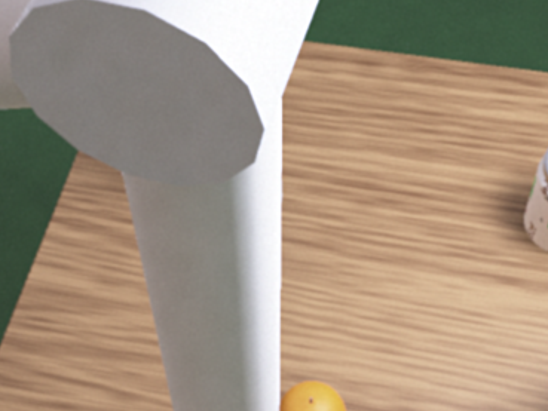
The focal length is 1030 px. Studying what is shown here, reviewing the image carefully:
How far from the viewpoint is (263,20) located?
0.331m

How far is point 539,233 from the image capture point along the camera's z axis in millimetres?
1097

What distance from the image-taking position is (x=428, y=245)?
112.6 cm

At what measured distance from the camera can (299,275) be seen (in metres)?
1.111
